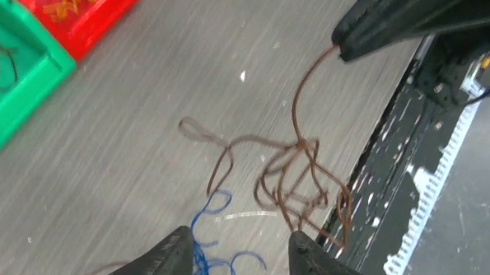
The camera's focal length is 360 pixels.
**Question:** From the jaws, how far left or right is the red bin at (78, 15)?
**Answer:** left by 7.1 in

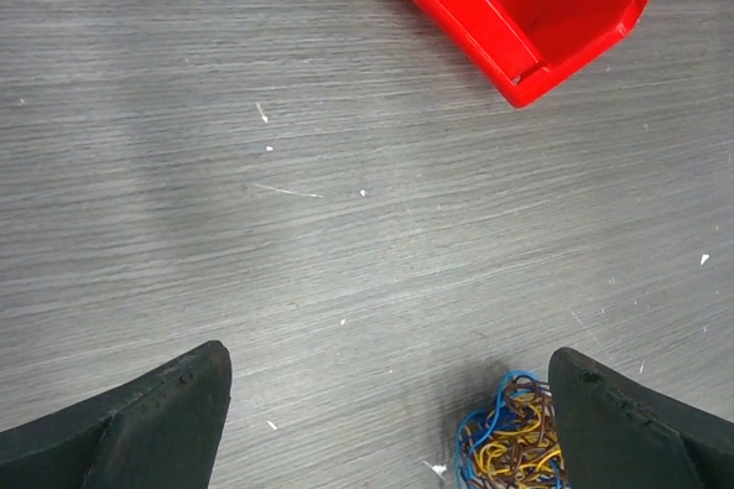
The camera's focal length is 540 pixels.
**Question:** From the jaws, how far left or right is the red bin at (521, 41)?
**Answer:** right by 2.6 in

